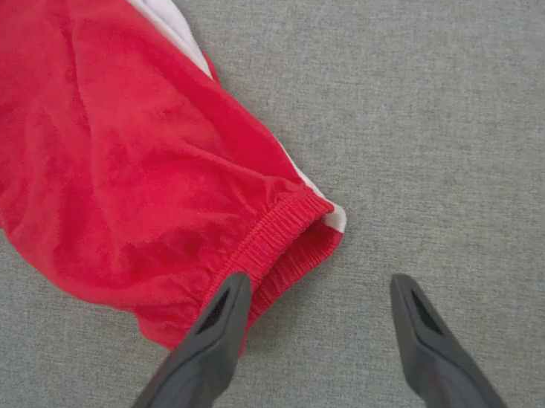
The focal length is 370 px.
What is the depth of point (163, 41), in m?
0.187
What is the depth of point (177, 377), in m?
0.072
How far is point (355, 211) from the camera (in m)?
0.195
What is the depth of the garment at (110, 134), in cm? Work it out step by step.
True size ≈ 14.3 cm
Endpoints: (7, 237), (199, 46)
Apparent size = sqrt((199 - 7)^2 + (237 - 46)^2) = 271 px
Depth = focal length * true size / apparent size = 370 * 14.3 / 271 = 19.5 cm
